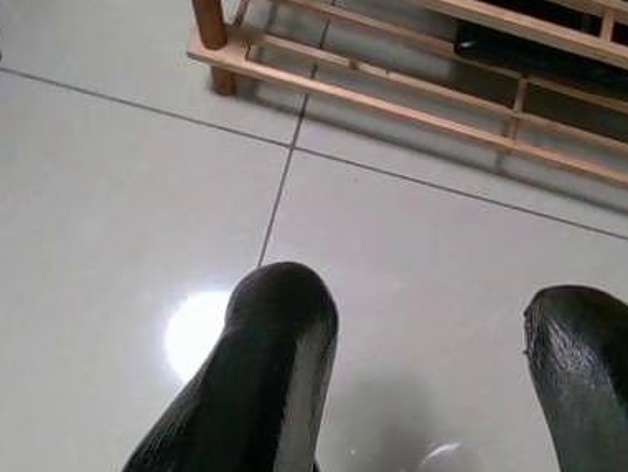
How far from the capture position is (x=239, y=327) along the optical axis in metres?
0.079

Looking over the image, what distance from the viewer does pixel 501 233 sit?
0.683m

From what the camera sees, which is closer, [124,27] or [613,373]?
[613,373]

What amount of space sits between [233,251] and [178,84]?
178 millimetres

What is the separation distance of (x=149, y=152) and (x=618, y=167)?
1.604ft

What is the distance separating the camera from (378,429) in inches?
26.01

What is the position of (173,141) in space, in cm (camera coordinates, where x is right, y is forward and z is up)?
(-13.8, 68.5, 9.4)

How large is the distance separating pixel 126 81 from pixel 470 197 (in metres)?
0.368

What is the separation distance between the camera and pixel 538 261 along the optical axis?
68.2cm

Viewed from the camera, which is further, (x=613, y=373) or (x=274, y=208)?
(x=274, y=208)

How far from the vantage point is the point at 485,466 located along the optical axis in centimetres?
65.4

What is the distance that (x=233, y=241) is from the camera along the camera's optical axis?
672mm

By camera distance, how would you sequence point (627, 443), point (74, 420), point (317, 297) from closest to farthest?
point (627, 443) < point (317, 297) < point (74, 420)

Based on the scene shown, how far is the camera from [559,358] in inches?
3.47

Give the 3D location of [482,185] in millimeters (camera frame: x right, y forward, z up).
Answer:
(176, 689, 53)

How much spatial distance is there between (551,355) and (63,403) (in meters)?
0.622

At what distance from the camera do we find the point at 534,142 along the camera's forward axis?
0.700m

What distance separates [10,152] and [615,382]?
0.708 m

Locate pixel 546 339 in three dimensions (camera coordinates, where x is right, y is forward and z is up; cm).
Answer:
(3.3, 9.3, -1.5)

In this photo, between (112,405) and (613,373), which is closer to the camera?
(613,373)

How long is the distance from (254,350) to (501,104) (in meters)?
0.681

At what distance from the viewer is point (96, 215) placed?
67.7cm

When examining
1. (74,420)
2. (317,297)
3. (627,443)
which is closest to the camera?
(627,443)
